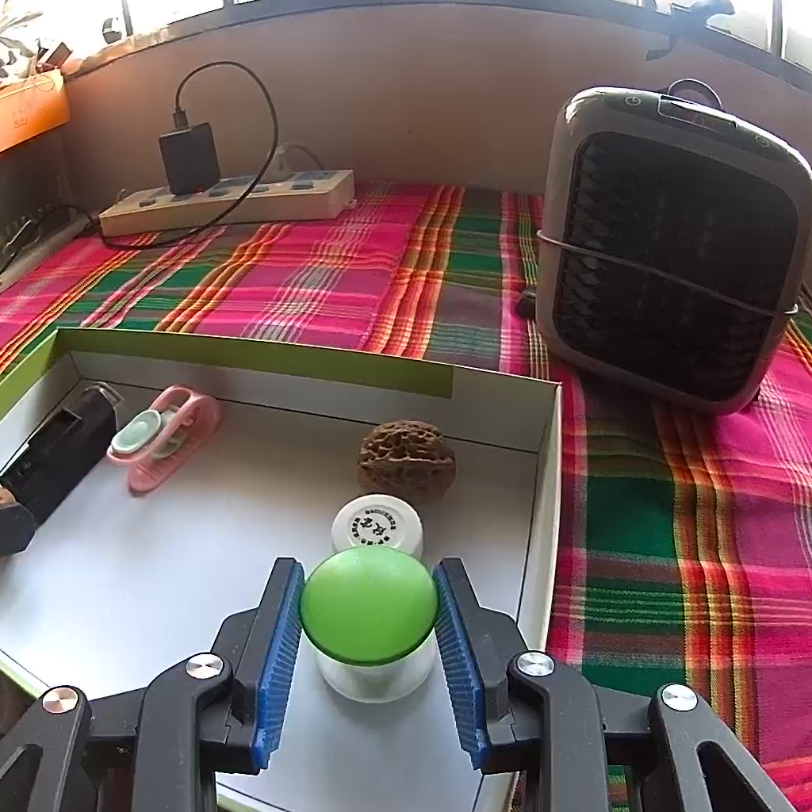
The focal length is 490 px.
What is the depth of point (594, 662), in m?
0.124
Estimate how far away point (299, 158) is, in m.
0.435
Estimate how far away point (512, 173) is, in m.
0.402
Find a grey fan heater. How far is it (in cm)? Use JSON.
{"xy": [676, 251], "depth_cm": 14.6}
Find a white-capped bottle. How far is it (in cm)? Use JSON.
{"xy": [377, 525], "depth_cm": 14.1}
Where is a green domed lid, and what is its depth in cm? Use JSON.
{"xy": [371, 608], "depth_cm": 10.9}
